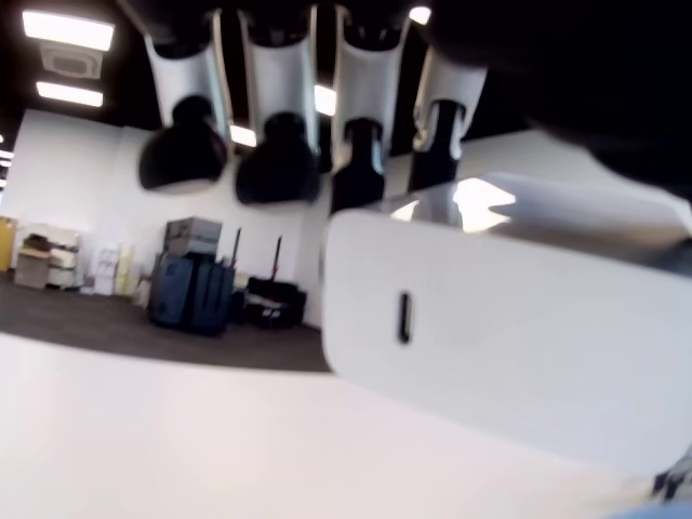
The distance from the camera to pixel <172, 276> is 452 cm.
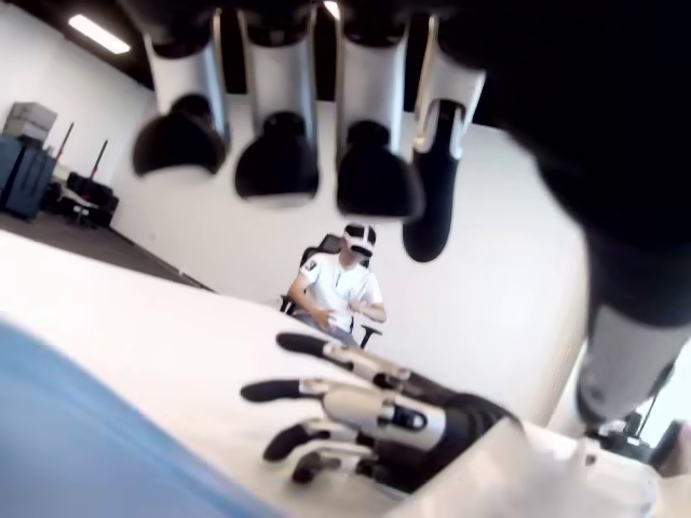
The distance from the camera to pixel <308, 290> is 231 cm.
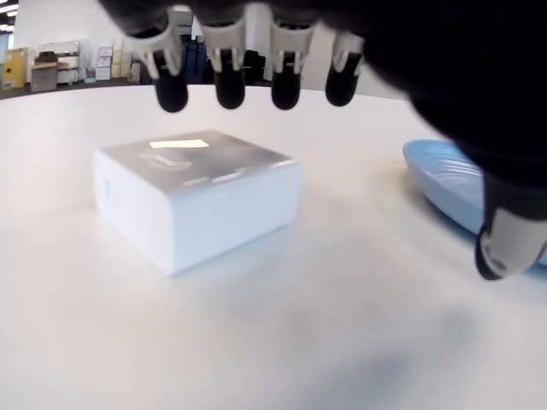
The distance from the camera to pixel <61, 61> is 441 cm.
